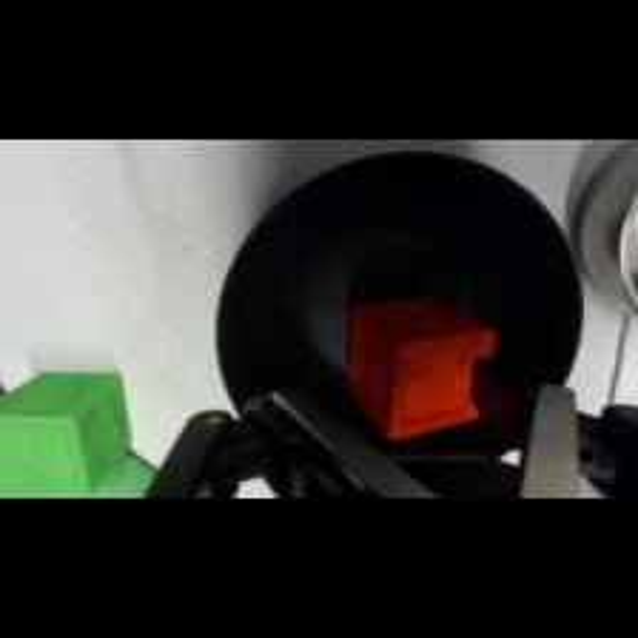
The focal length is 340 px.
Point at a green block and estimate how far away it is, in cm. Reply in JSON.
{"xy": [61, 434], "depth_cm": 19.4}
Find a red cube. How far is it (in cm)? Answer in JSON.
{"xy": [411, 363], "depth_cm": 16.1}
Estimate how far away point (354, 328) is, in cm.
19.3
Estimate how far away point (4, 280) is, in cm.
21.9
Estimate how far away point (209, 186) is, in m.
0.20
